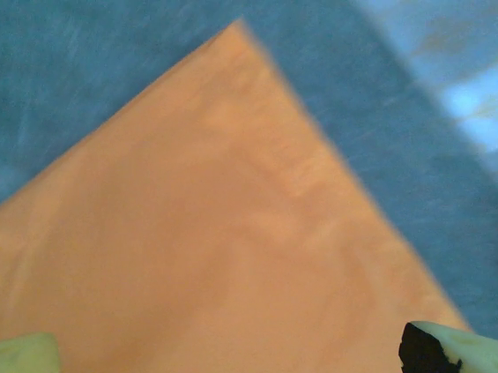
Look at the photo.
1. How deep is the pinched orange cloth @ column 214, row 273 relative to the fingertips, in the gripper's pointing direction?
4.8 in
2. Left/right offset of the pinched orange cloth @ column 214, row 273 with respect to the end effector?
0.3 in to the left
